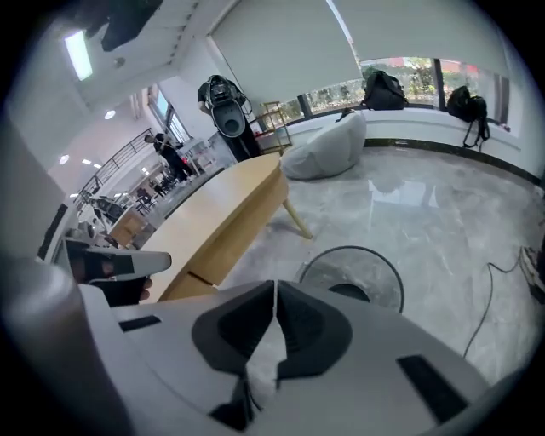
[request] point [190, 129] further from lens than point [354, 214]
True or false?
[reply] True.
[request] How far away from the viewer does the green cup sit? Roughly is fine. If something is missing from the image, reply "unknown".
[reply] unknown
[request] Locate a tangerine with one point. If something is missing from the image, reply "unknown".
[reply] unknown
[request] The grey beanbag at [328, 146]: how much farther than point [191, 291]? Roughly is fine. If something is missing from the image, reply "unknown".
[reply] 492 mm behind.
